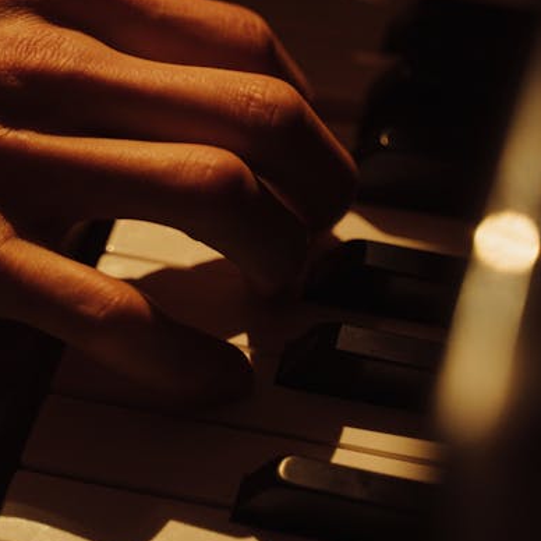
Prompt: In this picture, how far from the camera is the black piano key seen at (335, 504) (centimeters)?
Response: 71.2 centimeters.

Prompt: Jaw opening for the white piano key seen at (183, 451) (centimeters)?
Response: 2.3 centimeters.

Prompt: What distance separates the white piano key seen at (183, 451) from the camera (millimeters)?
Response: 750 millimeters.

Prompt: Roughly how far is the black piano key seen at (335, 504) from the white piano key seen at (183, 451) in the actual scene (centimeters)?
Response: 5.7 centimeters.

